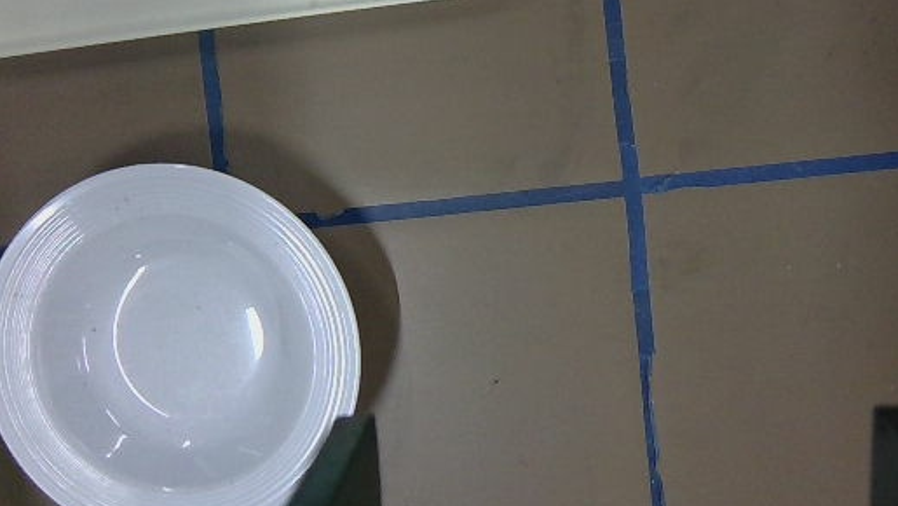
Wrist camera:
Aligning the TCP with the plate seen at <175, 372> requires a shift to the left.
Counting only the direction the gripper points, the plate seen at <175, 372> is ahead of the jaw tips by 32.2 cm.
